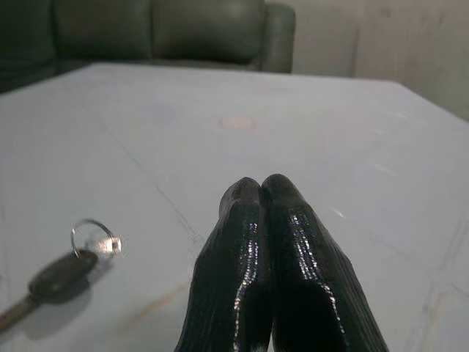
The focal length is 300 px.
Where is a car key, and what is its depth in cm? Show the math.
Pixel: (61, 281)
Edges: (37, 274), (53, 303)
Size in the image = √((53 − 37)² + (303 − 274)²) = 33 px
Physical size ≈ 1.7 cm
Distance from the camera = focal length × physical size / size in the image = 300 × 1.7 / 33 = 15.5 cm
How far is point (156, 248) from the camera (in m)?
0.20
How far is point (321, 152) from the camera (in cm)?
35.8
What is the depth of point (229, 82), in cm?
75.1
